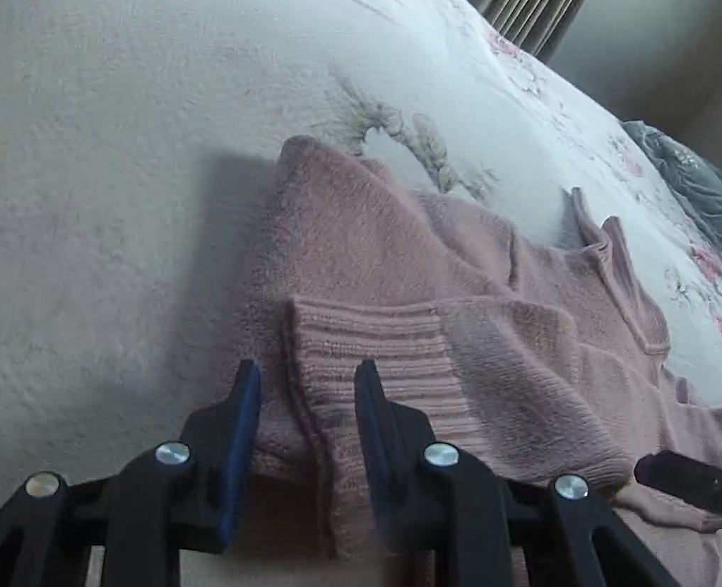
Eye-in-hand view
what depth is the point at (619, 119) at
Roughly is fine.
1.67 metres.
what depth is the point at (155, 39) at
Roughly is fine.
0.21 metres.
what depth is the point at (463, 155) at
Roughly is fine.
0.33 metres.
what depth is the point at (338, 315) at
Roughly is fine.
0.15 metres.
